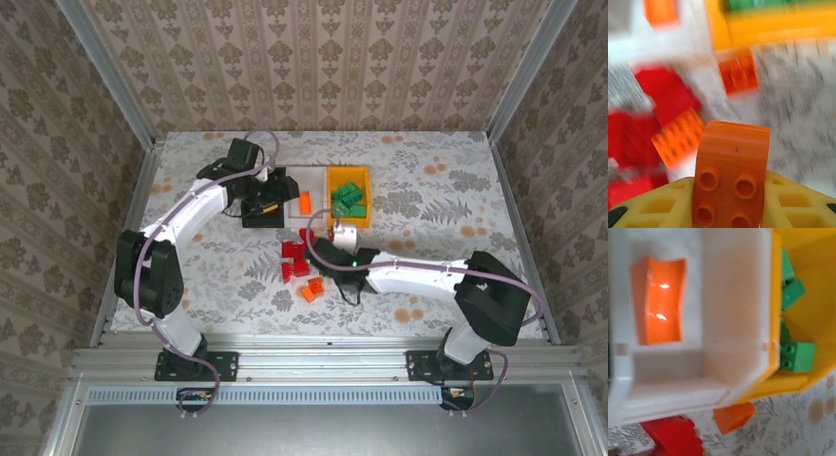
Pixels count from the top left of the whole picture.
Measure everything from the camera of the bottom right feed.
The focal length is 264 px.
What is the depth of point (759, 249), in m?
0.19
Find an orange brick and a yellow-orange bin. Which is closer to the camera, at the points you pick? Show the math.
Orange brick: pixel (658, 300), depth ≈ 20.5 cm
Yellow-orange bin: pixel (820, 289), depth ≈ 28.1 cm
Depths: 20.5 < 28.1
Answer: orange brick
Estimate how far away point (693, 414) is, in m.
0.27
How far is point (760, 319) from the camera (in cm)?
20.0
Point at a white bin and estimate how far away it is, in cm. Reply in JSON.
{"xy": [733, 296], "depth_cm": 22.0}
